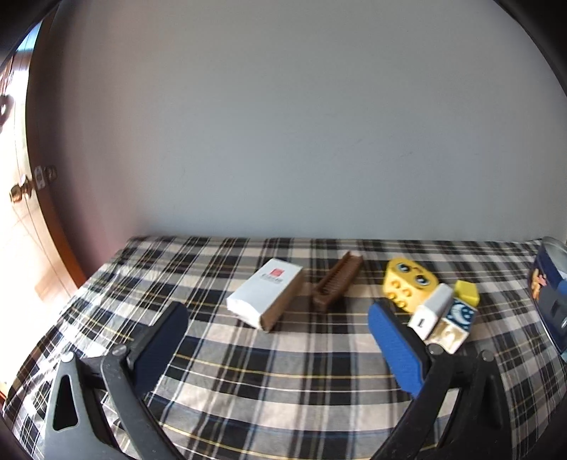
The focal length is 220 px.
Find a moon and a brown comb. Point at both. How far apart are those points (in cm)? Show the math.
Moon: pixel (455, 324), depth ≈ 12.7 cm
Brown comb: pixel (337, 281), depth ≈ 22.3 cm
Gap across the image ≈ 9.0 cm
Depth gap = 22.3 − 12.7 = 9.6 cm
Straight-line distance = √(gap across the image² + depth gap²) = √(9.0² + 9.6²) = 13.2 cm
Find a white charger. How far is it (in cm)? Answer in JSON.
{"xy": [430, 310], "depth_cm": 14.1}
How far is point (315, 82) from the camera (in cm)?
23.5
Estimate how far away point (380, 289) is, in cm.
21.9
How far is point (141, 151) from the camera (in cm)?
31.8
